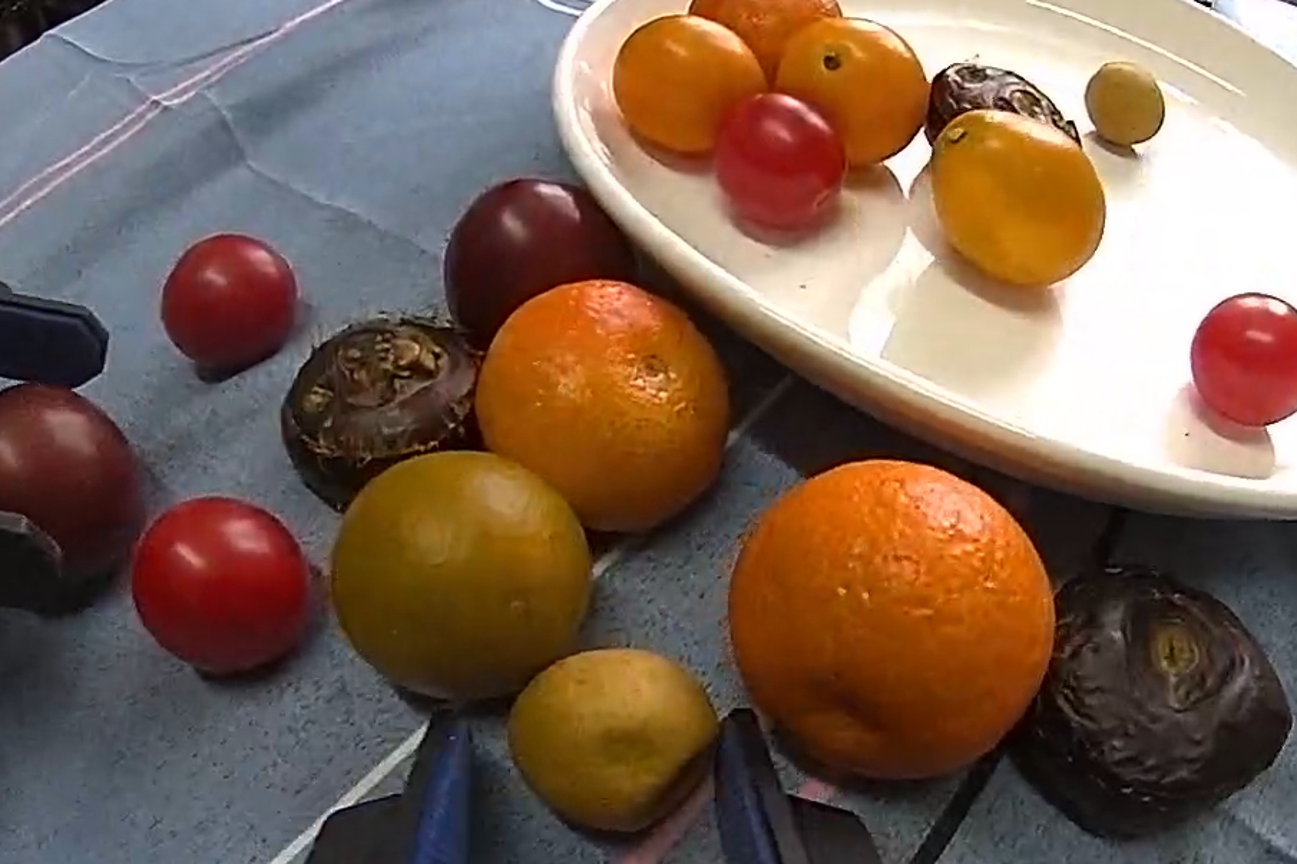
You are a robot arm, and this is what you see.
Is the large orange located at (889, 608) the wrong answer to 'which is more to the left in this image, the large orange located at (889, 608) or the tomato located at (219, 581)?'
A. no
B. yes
B
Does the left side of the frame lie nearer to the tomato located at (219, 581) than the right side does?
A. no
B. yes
B
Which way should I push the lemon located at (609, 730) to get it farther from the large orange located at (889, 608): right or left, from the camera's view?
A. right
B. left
B
